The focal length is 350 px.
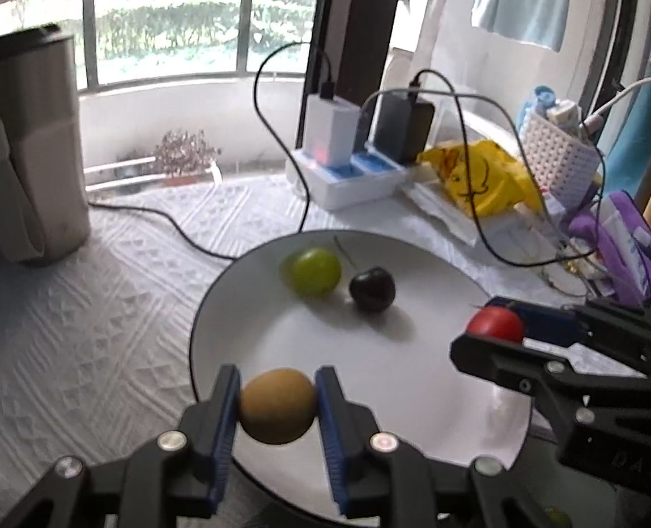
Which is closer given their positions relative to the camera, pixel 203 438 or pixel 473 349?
pixel 203 438

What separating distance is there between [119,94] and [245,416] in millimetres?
1663

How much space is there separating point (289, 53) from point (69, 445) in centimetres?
195.7

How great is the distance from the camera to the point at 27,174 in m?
0.139

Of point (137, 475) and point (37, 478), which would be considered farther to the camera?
point (37, 478)

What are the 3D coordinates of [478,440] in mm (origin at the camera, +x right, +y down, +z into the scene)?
(79, 84, 144)

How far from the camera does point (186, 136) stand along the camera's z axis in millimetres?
1484

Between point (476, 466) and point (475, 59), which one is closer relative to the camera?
point (476, 466)

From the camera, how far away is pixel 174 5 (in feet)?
3.859

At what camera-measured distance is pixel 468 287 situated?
8.24 inches

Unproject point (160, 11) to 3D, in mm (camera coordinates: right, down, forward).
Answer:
(-700, -1207, 1160)

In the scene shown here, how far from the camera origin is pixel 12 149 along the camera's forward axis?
0.123 m

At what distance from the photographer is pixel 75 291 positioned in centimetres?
17.6

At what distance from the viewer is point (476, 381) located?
6.97 inches

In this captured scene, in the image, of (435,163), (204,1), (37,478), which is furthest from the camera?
(204,1)

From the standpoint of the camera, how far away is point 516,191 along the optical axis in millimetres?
295

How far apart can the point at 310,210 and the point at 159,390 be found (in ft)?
0.623

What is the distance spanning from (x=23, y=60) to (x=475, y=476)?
24.4cm

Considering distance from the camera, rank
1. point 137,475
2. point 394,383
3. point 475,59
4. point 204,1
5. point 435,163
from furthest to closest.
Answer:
point 475,59 → point 204,1 → point 435,163 → point 394,383 → point 137,475

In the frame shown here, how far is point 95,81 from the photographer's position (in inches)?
47.25

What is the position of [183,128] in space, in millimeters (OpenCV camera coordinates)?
(-667, -679, 1506)

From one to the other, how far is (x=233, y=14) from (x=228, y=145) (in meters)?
0.706

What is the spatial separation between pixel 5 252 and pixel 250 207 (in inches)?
7.48
